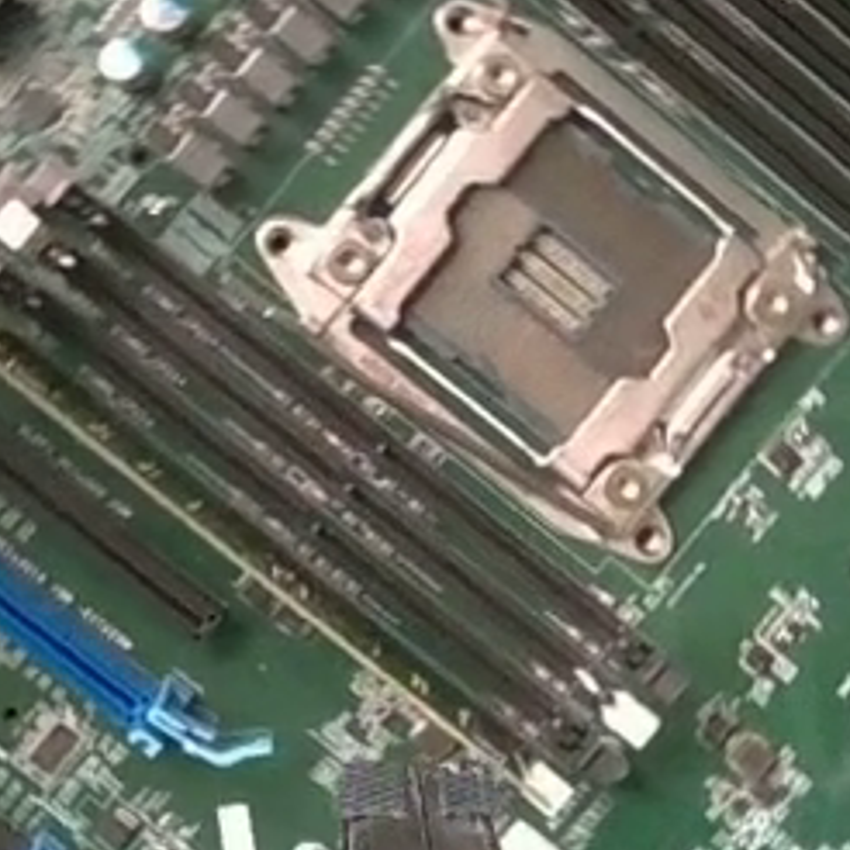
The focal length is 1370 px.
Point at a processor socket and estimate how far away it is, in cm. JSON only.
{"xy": [540, 274], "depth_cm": 26.9}
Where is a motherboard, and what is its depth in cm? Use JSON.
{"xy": [357, 257], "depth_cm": 26.5}
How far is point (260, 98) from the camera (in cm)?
26.4
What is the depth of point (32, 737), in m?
0.271
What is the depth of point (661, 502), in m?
0.272
